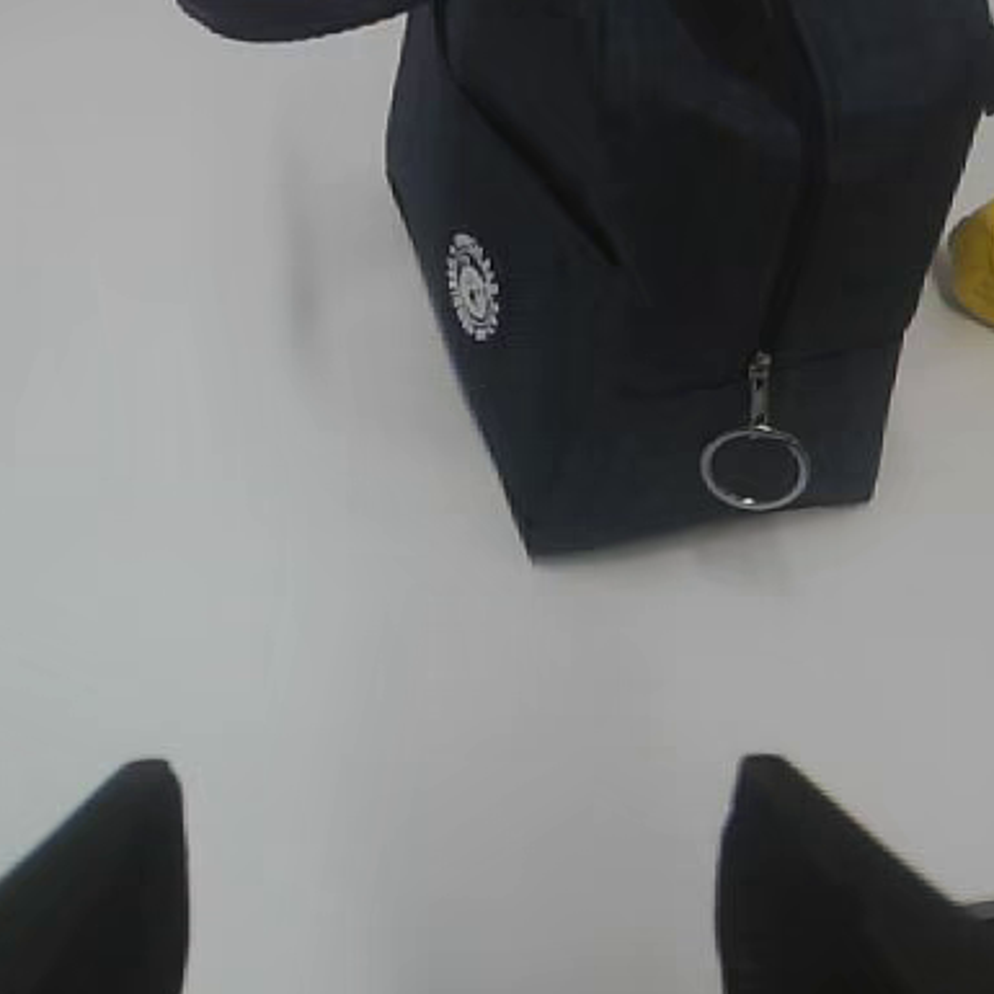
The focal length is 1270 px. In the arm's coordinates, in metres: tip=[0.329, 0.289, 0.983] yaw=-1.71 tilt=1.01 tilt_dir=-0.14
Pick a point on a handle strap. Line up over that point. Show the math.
Handle strap: at (287, 6)
Spot straight below the gripper: below the image
Offset right in the image ≈ -0.039 m
Offset up in the image ≈ 0.253 m
Image right, in the arm's axes = (cos(yaw), sin(yaw)) = (cos(-1.71), sin(-1.71)) = (-0.139, -0.990)
Image up, in the arm's axes = (-sin(yaw), cos(yaw)) = (0.990, -0.139)
Move = offset right × image right + offset up × image up = -0.039 × (-0.139, -0.990) + 0.253 × (0.990, -0.139) = (0.256, 0.003) m
New position = tip + move = (0.329, 0.289) + (0.256, 0.003) = (0.585, 0.292) m
Distance to move = √(0.256² + 0.003²) = 0.256 m
Lined up already (within 0.02 m)? 0.256 ≥ 0.02, so no
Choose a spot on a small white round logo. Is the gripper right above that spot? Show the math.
Small white round logo: at (471, 277)
Spot straight below the gripper: below the image
Offset right in the image ≈ 0.011 m
Offset up in the image ≈ 0.263 m
Image right, in the arm's axes = (cos(yaw), sin(yaw)) = (cos(-1.71), sin(-1.71)) = (-0.139, -0.990)
Image up, in the arm's axes = (-sin(yaw), cos(yaw)) = (0.990, -0.139)
Move = offset right × image right + offset up × image up = 0.011 × (-0.139, -0.990) + 0.263 × (0.990, -0.139) = (0.259, -0.047) m
New position = tip + move = (0.329, 0.289) + (0.259, -0.047) = (0.588, 0.242) m
Distance to move = √(0.259² + (-0.047)²) = 0.263 m
Lined up (within 0.02 m)? 0.263 ≥ 0.02, so no
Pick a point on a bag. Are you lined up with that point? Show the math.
Bag: at (677, 153)
Spot straight below the gripper: below the image
Offset right in the image ≈ 0.057 m
Offset up in the image ≈ 0.207 m
Image right, in the arm's axes = (cos(yaw), sin(yaw)) = (cos(-1.71), sin(-1.71)) = (-0.139, -0.990)
Image up, in the arm's axes = (-sin(yaw), cos(yaw)) = (0.990, -0.139)
Move = offset right × image right + offset up × image up = 0.057 × (-0.139, -0.990) + 0.207 × (0.990, -0.139) = (0.197, -0.085) m
New position = tip + move = (0.329, 0.289) + (0.197, -0.085) = (0.526, 0.204) m
Distance to move = √(0.197² + (-0.085)²) = 0.215 m
Lined up (within 0.02 m)? 0.215 ≥ 0.02, so no
